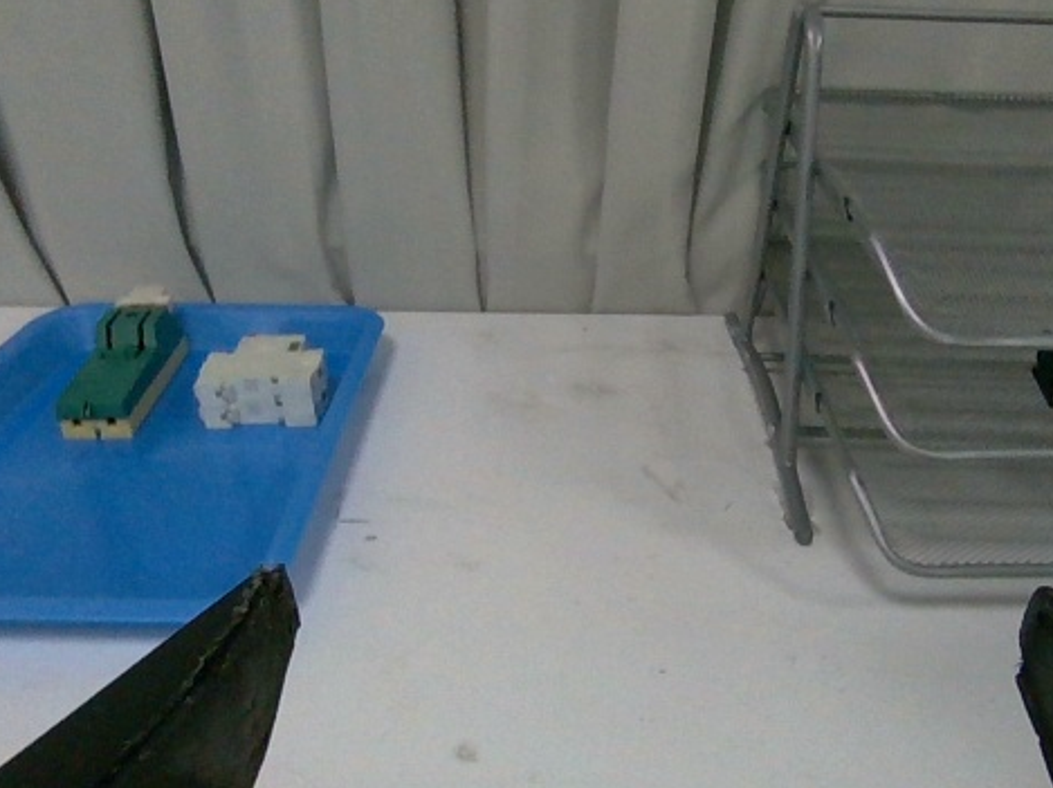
teleop here, will the green-and-cream component fit between the pads at 4cm open? Reply YES or NO. NO
The white block: how wide? Reply in plain English. A grasp on the white block requires a jaw opening of about 8.4cm.
Which is closest to the camera between the green-and-cream component and the rack? Reply in plain English. When the green-and-cream component and the rack are compared by distance to the camera, the closer is the rack.
